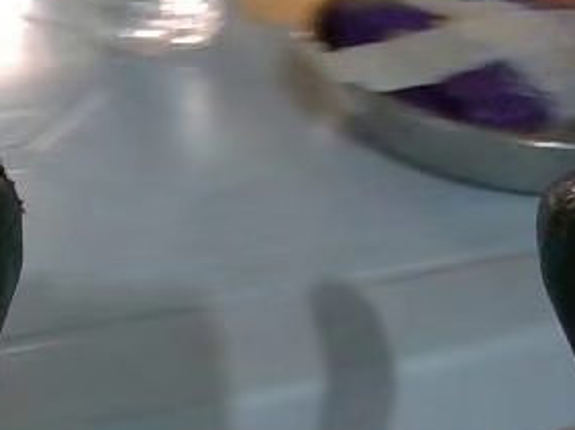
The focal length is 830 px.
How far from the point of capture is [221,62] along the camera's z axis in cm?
36.9

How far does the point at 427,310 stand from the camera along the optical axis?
234mm

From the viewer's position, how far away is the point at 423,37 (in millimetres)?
316

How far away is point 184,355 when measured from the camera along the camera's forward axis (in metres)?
0.210

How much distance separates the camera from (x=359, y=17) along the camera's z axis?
34.1 cm

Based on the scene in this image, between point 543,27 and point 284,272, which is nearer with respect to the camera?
point 284,272

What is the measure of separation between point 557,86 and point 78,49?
0.206 meters

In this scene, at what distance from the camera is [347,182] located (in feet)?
0.943

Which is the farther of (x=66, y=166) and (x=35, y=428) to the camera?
(x=66, y=166)

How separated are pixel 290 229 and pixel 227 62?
0.134 m

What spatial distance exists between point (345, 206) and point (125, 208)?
71 mm

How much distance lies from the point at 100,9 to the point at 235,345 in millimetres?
212

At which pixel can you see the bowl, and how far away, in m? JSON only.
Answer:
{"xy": [490, 153], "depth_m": 0.278}

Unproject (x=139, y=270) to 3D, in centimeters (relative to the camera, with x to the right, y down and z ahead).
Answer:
(-4.2, 1.5, 23.6)

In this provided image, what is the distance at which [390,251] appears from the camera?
0.256m

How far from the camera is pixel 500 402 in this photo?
9.24 inches

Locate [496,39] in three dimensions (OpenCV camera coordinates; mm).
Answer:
(77, -66, 313)

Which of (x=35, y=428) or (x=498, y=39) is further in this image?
(x=498, y=39)
